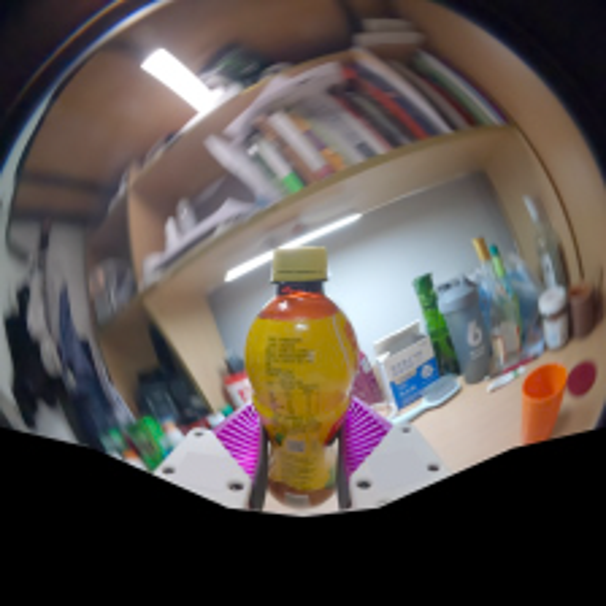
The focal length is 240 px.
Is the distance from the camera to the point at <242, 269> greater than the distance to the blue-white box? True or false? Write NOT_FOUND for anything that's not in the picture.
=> True
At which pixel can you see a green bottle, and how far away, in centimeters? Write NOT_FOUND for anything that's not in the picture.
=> <428, 320>, 48.5cm
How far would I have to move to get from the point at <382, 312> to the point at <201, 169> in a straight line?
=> 73.3cm
